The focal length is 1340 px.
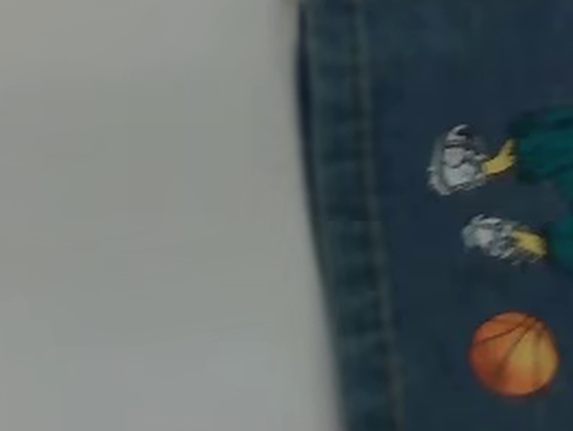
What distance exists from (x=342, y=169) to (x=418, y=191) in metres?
0.025

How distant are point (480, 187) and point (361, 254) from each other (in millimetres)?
43

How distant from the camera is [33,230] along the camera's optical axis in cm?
42.6

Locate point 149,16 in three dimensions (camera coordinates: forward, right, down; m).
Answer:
(0.462, -0.046, -0.067)

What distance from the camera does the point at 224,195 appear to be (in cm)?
43.3

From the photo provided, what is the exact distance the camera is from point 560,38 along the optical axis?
440mm

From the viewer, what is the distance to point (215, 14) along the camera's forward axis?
46.3 cm

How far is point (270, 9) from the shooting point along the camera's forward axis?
46.5 cm

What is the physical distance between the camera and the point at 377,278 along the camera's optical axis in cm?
41.0

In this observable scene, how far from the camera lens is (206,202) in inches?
17.03

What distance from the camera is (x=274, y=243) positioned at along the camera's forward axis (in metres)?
0.427

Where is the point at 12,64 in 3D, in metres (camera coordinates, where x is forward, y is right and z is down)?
(0.453, -0.091, -0.050)

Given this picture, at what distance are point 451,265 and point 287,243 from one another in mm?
53

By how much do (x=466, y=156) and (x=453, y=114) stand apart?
1.5cm

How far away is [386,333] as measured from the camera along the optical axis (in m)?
0.403

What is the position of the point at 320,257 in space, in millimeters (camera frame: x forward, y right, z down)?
(424, 11, 13)

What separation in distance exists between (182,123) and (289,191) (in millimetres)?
43

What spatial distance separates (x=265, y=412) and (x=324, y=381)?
0.067 ft
